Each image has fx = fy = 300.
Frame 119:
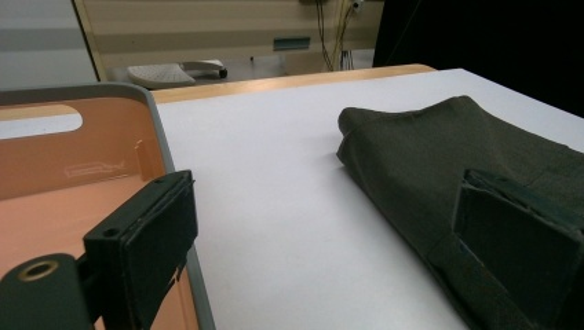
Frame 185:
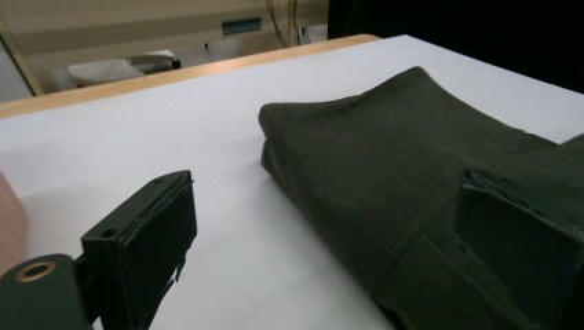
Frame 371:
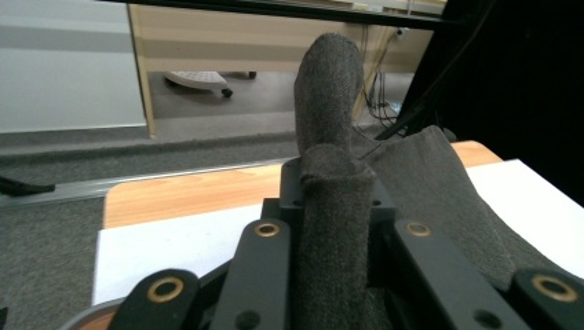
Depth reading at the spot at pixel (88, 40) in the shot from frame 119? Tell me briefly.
I'd say 45.3 in.
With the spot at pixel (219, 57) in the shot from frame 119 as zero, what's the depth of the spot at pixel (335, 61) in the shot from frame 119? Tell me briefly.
by 11.3 in
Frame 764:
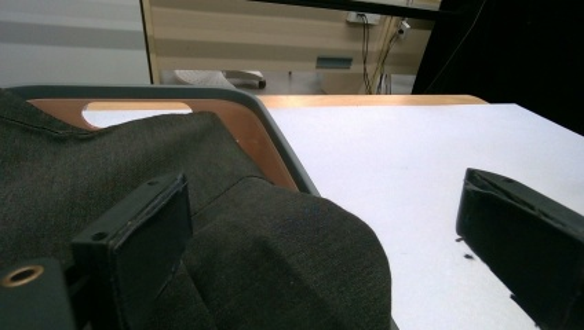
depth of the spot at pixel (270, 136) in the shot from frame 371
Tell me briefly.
About 62.5 in.
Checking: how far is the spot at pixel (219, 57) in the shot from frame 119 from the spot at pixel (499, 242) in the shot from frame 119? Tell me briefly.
I get 59.5 in.
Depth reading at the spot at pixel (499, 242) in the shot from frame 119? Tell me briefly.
Estimated at 3.1 in.
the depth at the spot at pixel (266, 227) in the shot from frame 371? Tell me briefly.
Close to 3.0 in.
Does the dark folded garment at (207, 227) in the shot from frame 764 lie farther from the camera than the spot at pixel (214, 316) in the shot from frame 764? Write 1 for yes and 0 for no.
1
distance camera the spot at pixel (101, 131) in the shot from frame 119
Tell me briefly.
I'd estimate 9.7 in.
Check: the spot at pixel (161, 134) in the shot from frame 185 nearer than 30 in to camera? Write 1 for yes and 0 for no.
1
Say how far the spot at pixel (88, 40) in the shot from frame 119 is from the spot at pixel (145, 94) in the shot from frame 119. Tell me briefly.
They're about 48.6 in apart.
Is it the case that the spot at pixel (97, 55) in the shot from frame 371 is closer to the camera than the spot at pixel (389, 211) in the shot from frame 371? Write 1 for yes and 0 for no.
0
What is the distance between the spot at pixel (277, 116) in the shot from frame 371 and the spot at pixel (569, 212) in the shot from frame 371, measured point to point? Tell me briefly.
Around 54.9 in.
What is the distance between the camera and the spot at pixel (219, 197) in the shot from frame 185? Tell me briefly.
Approximately 9.5 in.
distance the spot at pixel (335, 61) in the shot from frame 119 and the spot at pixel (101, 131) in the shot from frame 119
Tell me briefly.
Straight line: 64.2 in.
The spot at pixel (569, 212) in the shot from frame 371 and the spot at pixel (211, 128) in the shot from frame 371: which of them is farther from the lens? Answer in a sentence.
The spot at pixel (211, 128) in the shot from frame 371 is farther.
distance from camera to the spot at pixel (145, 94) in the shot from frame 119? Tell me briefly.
It's roughly 8.6 in from the lens.
